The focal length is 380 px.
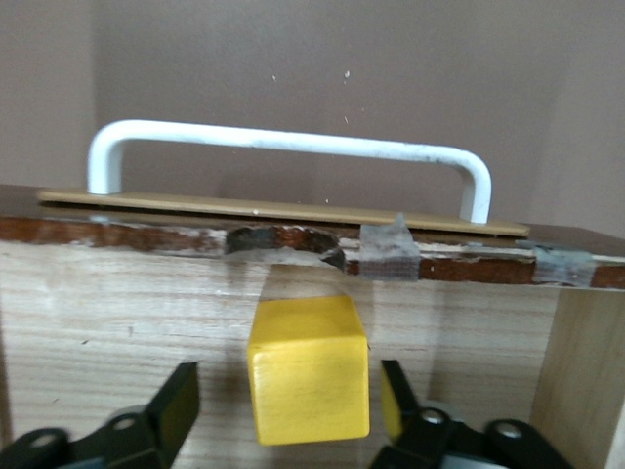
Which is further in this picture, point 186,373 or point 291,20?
point 291,20

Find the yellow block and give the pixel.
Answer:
(310, 369)

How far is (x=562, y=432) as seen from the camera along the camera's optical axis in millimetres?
195

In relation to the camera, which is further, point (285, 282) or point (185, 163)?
point (185, 163)

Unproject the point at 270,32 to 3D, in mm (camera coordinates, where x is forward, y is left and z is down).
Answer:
(272, 32, -147)

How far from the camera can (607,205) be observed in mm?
319

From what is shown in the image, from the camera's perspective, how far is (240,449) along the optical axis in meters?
0.217

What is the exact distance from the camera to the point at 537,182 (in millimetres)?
311

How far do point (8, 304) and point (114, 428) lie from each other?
0.435ft

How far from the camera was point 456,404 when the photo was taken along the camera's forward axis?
215mm

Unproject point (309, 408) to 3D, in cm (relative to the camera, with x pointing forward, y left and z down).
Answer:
(15.0, 0.2, 6.9)

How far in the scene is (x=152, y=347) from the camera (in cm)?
20.0

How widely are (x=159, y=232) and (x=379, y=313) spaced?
0.402 feet

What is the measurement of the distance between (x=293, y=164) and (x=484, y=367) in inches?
7.54

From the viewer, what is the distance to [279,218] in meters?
0.145

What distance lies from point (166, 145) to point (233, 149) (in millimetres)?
51

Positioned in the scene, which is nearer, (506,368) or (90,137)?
(506,368)

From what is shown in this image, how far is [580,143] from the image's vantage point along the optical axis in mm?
305
